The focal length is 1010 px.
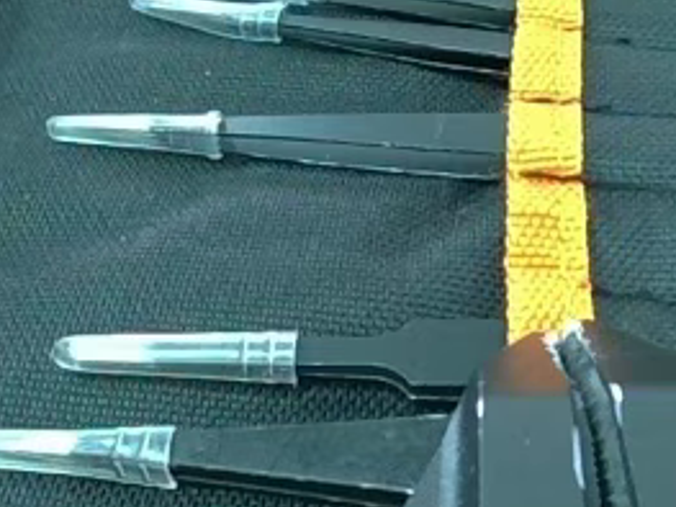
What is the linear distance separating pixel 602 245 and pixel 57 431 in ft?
0.23

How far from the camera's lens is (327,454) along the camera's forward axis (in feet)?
0.37

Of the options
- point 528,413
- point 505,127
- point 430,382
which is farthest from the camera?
point 505,127

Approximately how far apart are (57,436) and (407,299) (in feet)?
0.14

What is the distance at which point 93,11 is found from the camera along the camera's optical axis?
0.569ft

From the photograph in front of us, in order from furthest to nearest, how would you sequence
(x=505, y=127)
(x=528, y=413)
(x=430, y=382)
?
(x=505, y=127)
(x=430, y=382)
(x=528, y=413)

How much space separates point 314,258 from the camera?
134 mm

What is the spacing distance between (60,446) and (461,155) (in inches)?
2.54

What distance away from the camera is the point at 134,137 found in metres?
0.15

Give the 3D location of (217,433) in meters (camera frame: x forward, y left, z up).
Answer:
(0.115, 0.013, -0.020)

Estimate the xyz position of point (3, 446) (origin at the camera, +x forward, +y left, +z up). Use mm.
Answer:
(118, 37, -22)

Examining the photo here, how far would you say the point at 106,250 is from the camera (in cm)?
13.9

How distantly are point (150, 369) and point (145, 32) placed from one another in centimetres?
6.7

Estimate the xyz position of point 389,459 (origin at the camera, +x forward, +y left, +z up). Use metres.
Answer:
(0.112, -0.006, -0.023)

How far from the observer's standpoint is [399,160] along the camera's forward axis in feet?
0.47

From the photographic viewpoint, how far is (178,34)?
0.17 meters

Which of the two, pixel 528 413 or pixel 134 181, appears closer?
pixel 528 413

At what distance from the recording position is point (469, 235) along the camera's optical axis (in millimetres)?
132

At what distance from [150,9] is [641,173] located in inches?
3.36

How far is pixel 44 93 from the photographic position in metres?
0.16

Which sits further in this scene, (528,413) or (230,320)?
(230,320)

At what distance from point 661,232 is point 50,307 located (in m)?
0.08

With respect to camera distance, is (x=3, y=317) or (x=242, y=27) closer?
(x=3, y=317)
